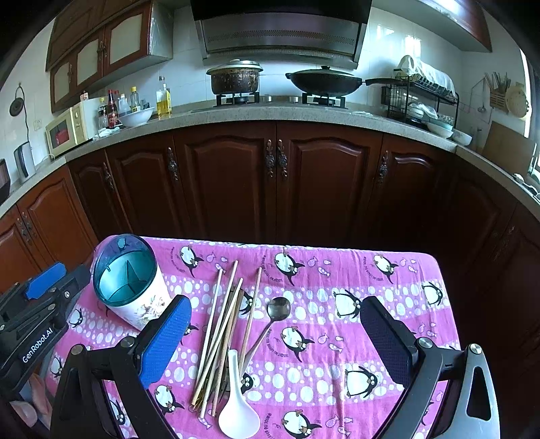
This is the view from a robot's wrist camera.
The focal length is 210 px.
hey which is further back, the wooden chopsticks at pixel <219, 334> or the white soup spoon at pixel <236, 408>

wooden chopsticks

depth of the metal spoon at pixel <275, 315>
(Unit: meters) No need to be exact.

0.34

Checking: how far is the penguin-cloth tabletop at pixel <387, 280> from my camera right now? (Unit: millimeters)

352

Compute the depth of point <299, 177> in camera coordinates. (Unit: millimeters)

768

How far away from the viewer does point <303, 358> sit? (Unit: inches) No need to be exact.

11

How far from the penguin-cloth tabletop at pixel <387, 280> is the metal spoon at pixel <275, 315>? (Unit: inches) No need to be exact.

9

